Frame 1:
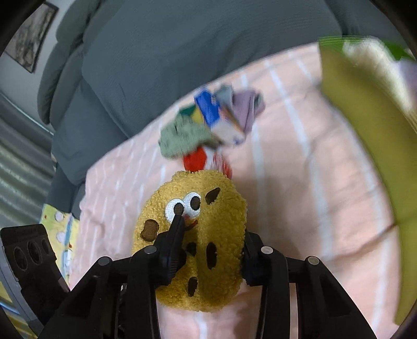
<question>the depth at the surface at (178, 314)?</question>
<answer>134 mm</answer>
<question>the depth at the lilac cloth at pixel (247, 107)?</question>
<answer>192 mm</answer>
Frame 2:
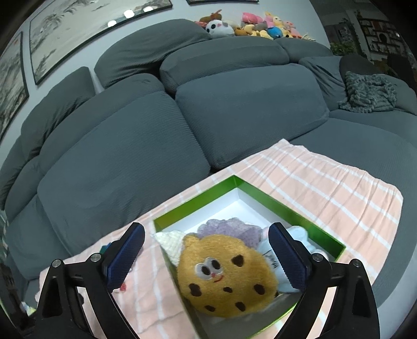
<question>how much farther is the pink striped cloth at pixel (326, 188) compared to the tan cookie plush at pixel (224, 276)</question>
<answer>124 mm</answer>
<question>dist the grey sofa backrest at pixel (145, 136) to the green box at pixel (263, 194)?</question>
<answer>362 mm</answer>
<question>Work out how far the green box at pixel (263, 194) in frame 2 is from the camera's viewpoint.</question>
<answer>273 mm</answer>
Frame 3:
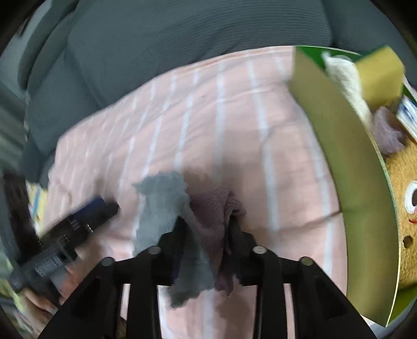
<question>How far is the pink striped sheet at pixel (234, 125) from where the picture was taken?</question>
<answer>192 mm</answer>
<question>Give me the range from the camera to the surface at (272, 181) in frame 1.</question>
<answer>153 mm</answer>
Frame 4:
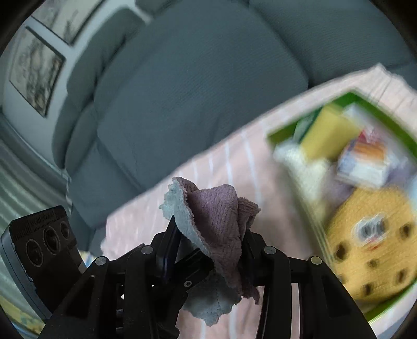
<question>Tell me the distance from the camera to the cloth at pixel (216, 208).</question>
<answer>95 mm</answer>
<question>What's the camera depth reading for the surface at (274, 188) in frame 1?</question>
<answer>148 mm</answer>
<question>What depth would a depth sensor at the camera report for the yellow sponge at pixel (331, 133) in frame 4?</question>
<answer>115 mm</answer>
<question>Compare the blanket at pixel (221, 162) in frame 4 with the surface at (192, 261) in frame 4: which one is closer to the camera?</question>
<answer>The surface at (192, 261) in frame 4</answer>
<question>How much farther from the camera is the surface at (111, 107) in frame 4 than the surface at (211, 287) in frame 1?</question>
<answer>347 mm</answer>
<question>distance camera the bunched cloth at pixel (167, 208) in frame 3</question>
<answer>137 mm</answer>
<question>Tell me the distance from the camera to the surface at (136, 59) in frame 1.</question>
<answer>270 mm</answer>
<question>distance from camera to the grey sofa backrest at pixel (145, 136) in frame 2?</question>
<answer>441 mm</answer>
